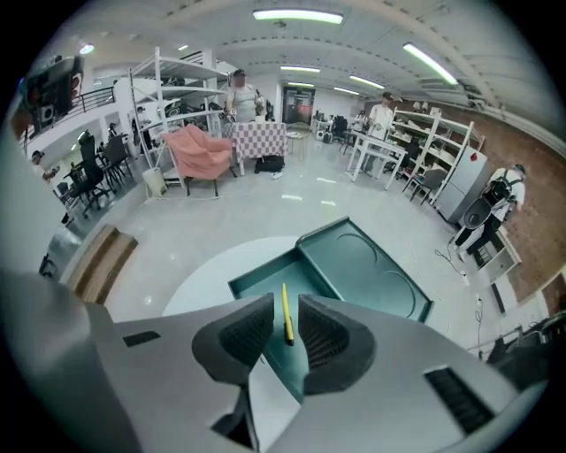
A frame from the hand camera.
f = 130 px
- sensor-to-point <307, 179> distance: 2.39m.
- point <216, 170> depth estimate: 1.65m.
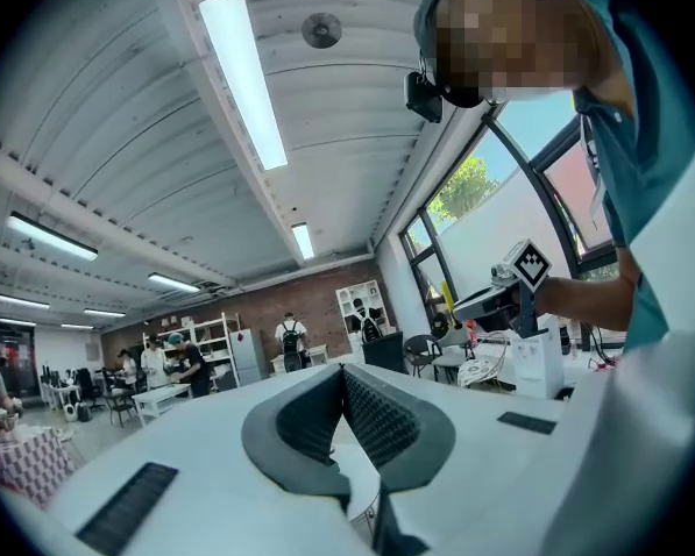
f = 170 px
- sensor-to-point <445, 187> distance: 2.48m.
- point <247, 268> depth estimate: 4.40m.
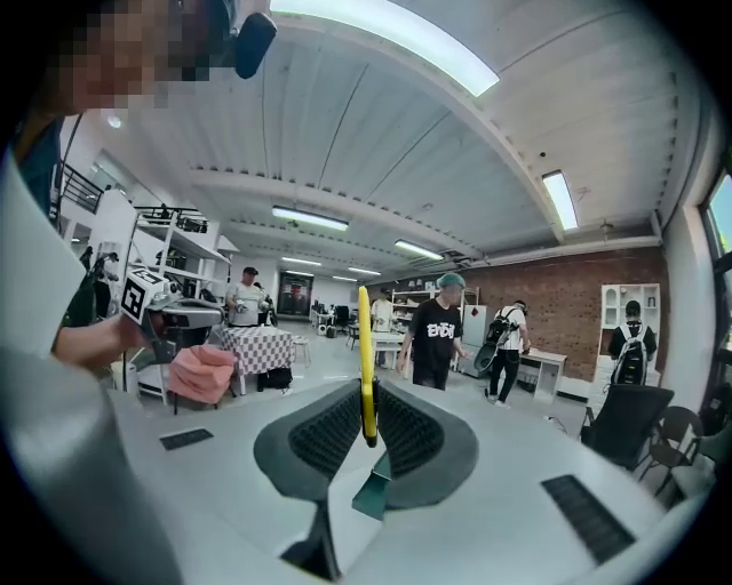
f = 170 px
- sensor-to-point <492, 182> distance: 1.86m.
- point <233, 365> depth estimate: 1.88m.
